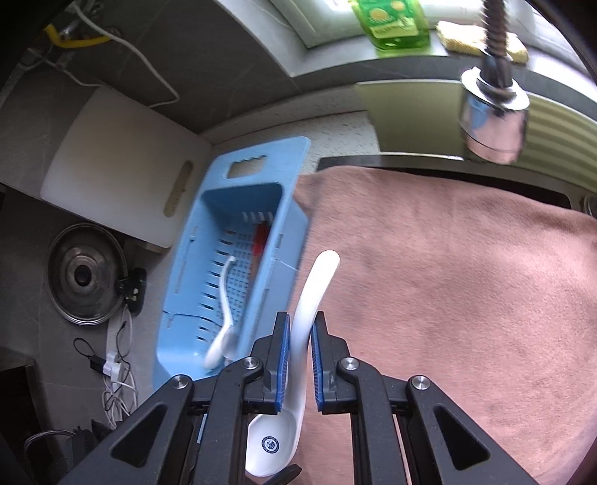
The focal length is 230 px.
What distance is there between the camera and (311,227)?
25.6cm

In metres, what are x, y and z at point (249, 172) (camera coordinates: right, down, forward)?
(-0.063, -0.108, 0.269)

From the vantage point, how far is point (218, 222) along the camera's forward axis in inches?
13.35

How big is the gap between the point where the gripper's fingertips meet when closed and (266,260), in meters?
0.088

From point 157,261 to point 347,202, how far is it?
1.587ft

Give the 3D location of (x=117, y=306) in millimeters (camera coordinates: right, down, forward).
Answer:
(-567, 145, 540)

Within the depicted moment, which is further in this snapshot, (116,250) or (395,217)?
(116,250)

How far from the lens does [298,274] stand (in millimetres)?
250

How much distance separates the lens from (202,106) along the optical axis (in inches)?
14.36

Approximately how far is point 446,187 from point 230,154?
0.916 feet

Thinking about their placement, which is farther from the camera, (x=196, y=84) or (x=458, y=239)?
(x=196, y=84)

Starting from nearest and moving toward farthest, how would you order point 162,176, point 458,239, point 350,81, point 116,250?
1. point 458,239
2. point 350,81
3. point 162,176
4. point 116,250

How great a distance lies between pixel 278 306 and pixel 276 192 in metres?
0.122

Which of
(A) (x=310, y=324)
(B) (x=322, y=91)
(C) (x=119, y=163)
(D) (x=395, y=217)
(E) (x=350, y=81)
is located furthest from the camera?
(C) (x=119, y=163)

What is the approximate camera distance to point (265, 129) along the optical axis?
405 mm

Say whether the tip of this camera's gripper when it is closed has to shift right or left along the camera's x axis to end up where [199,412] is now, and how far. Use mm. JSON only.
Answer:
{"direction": "left", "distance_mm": 36}

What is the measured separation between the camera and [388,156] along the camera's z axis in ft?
0.825

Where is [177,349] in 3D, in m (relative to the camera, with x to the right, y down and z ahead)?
(-0.188, 0.139, 0.299)

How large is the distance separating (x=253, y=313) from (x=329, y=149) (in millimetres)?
251

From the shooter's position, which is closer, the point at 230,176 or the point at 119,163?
the point at 230,176

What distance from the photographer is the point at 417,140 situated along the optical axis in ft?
0.708

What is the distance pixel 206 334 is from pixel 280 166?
0.888 feet

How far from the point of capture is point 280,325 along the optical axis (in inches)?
4.30

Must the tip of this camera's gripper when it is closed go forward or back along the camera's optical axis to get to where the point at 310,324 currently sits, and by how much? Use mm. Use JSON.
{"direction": "back", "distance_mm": 18}

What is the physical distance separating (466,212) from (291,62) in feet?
1.088

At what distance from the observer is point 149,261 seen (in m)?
0.521

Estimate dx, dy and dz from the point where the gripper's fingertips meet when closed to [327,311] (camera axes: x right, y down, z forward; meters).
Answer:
(0.026, 0.015, 0.091)
